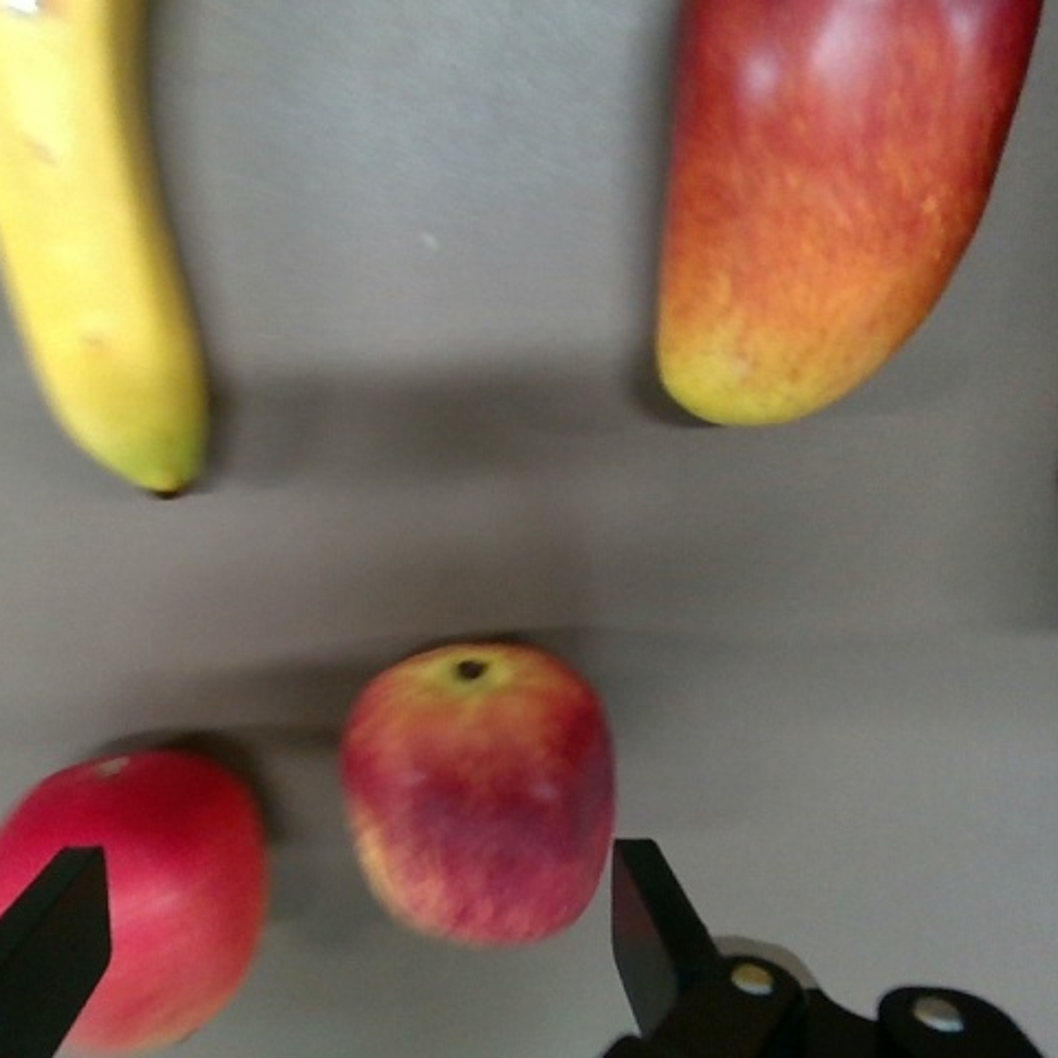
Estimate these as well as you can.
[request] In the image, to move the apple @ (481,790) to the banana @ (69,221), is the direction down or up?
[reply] up
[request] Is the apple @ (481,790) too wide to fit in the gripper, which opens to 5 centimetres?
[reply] yes
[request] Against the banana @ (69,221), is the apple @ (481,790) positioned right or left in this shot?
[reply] right
